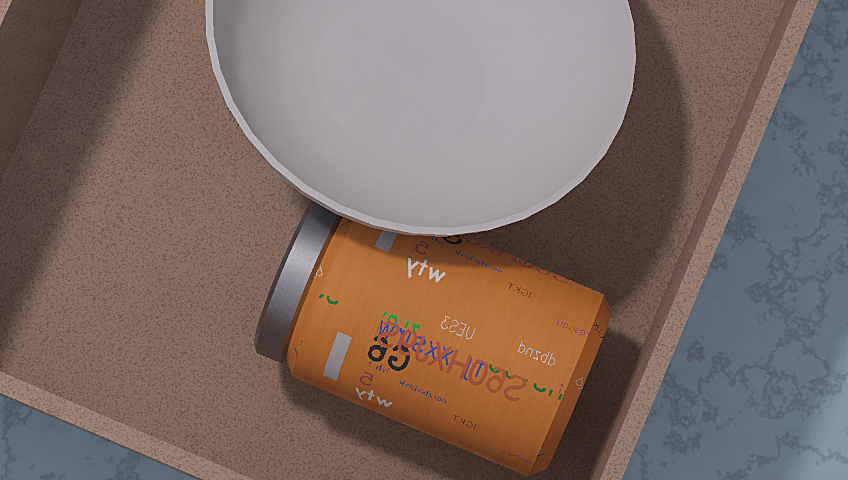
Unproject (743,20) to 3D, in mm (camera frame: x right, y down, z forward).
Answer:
(141, -97, 1121)

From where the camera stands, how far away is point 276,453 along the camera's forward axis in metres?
1.095

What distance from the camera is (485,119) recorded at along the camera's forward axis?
42.65 inches

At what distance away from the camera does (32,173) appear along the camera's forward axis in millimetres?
1112

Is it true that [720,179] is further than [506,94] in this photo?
No

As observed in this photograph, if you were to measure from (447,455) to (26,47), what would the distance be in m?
0.249

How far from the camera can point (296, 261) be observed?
1.027 metres

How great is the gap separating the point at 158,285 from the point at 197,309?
0.020 m

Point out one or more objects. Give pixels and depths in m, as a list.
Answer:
- jar (435,334): 1.020 m

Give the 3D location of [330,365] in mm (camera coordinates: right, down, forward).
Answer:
(-38, 51, 1034)

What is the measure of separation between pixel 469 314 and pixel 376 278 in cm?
4.0

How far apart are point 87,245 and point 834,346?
0.327m

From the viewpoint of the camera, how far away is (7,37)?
1.021 m

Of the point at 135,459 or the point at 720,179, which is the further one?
the point at 135,459

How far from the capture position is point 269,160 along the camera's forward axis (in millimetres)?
1005

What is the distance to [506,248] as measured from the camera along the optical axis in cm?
110.7

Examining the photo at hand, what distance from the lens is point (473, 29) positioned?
3.600 ft
